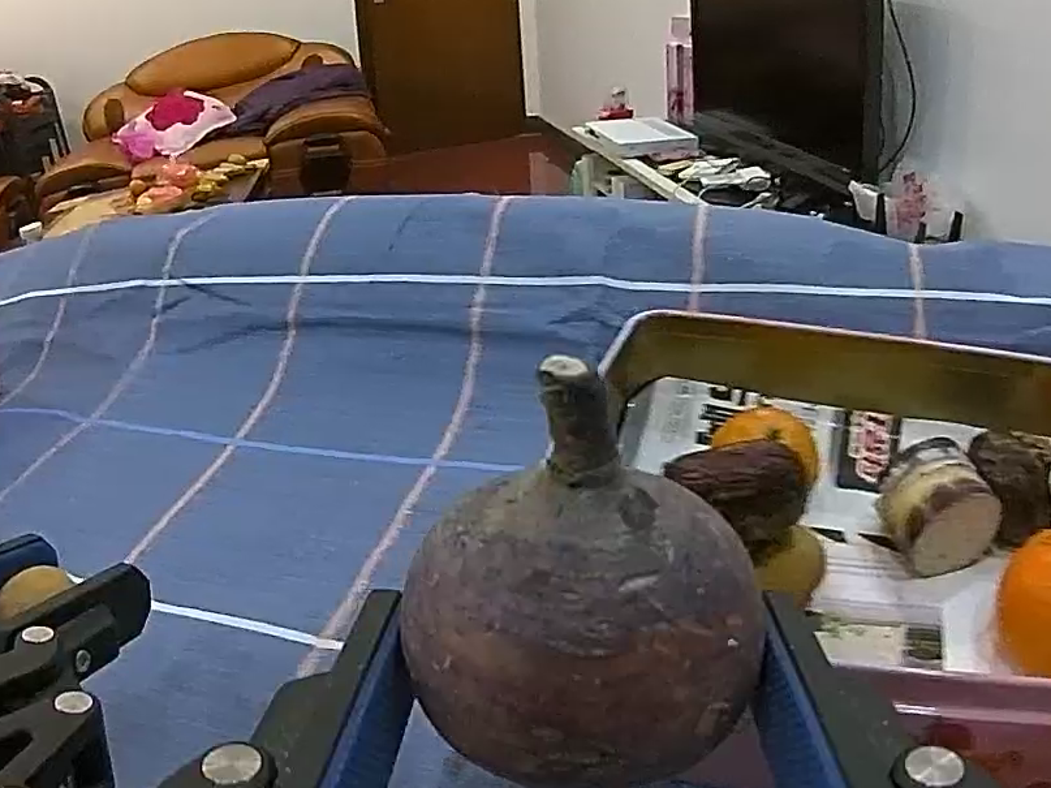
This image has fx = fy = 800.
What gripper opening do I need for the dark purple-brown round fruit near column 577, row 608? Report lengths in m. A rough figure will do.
0.05 m

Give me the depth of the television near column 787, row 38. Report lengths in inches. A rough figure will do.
63 in

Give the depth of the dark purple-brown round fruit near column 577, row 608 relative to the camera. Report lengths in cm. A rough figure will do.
9 cm

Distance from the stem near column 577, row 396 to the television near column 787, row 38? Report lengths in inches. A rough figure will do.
69 in

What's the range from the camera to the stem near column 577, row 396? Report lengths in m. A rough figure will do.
0.10 m

